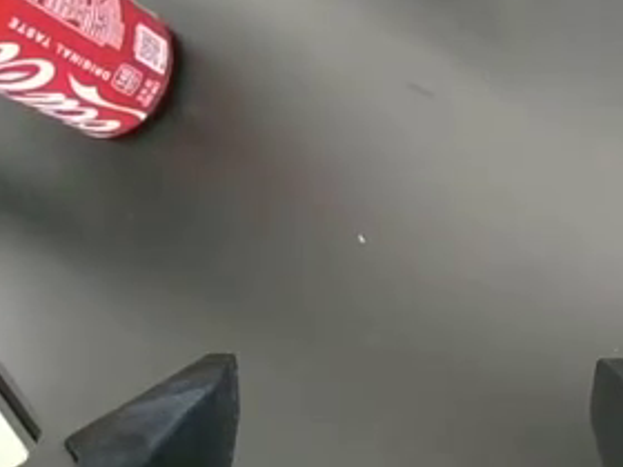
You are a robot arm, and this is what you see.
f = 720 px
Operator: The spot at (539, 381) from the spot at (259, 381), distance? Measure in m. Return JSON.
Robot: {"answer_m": 0.115}
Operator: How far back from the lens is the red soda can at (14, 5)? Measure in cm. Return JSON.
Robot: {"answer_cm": 26.9}
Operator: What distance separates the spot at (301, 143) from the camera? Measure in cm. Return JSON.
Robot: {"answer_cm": 31.6}
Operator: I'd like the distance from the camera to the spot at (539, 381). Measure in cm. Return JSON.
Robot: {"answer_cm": 25.0}
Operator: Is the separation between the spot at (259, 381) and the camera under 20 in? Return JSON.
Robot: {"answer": true}
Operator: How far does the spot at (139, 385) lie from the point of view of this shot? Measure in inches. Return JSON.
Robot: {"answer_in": 13.0}
